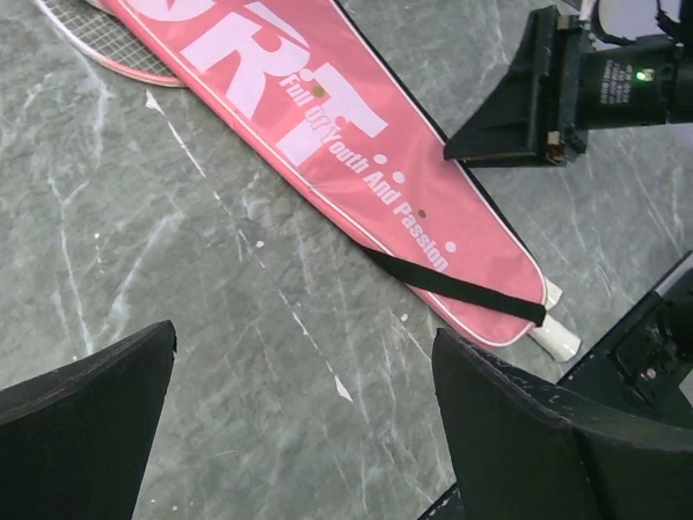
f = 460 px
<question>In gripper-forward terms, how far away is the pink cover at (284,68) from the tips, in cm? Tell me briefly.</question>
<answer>To be level with the pink cover at (284,68), the gripper must still advance 32.8 cm.</answer>
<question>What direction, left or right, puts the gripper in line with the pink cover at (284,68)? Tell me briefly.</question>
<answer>The lateral correction needed for the pink cover at (284,68) is to the left.</answer>
